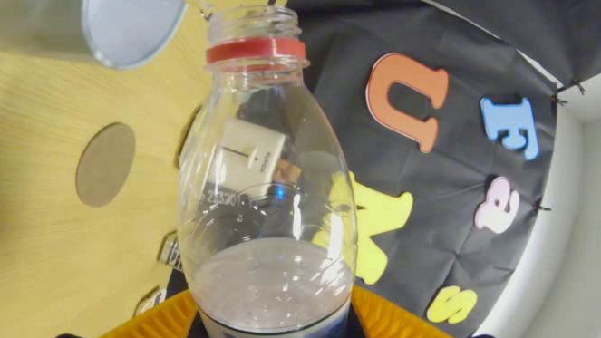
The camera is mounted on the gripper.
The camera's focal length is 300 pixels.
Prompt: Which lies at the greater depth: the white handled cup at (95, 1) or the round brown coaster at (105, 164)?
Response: The round brown coaster, I'd say.

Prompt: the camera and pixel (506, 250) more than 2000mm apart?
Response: No

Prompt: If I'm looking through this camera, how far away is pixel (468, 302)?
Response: 103.5cm from the camera.

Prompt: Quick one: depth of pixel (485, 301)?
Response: Roughly 105.9cm from the viewpoint.

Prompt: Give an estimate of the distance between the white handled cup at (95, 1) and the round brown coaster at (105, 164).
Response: I'd say 29.4cm.

